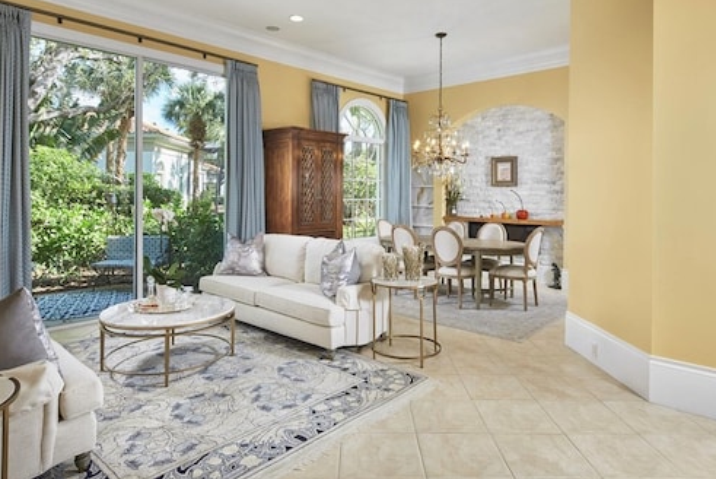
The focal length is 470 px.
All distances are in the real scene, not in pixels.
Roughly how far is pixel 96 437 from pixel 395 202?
6.18 meters

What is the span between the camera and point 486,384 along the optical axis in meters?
3.39

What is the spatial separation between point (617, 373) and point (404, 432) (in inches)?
70.4

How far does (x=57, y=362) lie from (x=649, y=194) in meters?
3.57

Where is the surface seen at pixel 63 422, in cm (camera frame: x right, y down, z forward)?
(-136, 84, 223)

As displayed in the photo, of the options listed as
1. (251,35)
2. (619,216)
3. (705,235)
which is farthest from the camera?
(251,35)

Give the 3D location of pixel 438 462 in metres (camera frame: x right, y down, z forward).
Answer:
(0.41, 1.12, 2.38)

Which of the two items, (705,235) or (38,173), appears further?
(38,173)

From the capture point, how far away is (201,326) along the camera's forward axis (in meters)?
3.56

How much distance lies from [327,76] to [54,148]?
375cm

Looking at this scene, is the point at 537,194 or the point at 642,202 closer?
the point at 642,202

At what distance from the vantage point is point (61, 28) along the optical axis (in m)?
4.51

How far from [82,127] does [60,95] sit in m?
0.34

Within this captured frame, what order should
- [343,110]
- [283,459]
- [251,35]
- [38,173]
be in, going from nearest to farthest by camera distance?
[283,459], [38,173], [251,35], [343,110]

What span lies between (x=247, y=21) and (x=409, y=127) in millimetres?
3623

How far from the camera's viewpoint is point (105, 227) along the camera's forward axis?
5.02m

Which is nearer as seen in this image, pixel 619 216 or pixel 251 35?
pixel 619 216

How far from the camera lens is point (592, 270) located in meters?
3.76

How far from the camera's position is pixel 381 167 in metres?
8.17

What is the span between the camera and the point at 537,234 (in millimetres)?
5650

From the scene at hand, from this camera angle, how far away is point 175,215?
18.1ft

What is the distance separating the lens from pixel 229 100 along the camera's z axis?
18.8 feet

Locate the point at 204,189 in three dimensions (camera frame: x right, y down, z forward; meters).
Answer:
(-1.85, -0.61, 5.75)
